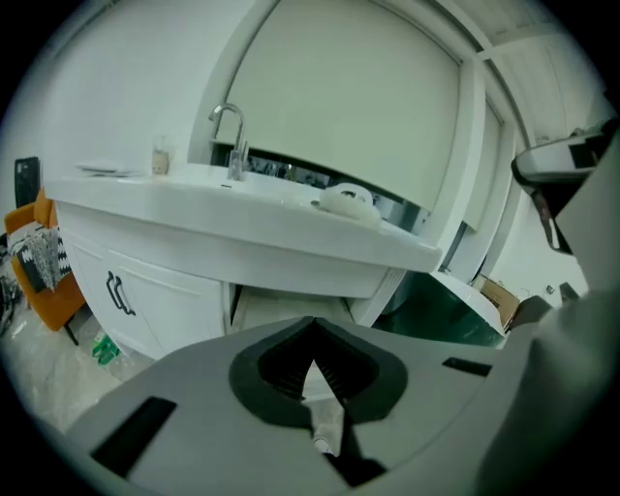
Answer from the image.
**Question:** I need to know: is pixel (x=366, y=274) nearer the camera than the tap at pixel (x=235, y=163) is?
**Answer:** Yes

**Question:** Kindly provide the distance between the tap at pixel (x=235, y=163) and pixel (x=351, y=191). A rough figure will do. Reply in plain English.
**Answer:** The 3D distance between the tap at pixel (x=235, y=163) and pixel (x=351, y=191) comes to 39 centimeters.

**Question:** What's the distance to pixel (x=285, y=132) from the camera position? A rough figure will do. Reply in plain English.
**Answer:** The estimated depth of pixel (x=285, y=132) from the camera is 60 centimeters.

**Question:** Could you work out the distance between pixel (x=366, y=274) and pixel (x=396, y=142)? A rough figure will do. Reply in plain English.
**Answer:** A string stretched from pixel (x=366, y=274) to pixel (x=396, y=142) would measure 88 centimeters.

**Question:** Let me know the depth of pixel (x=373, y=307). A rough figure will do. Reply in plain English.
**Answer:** From where the picture was taken, pixel (x=373, y=307) is about 29 centimeters away.

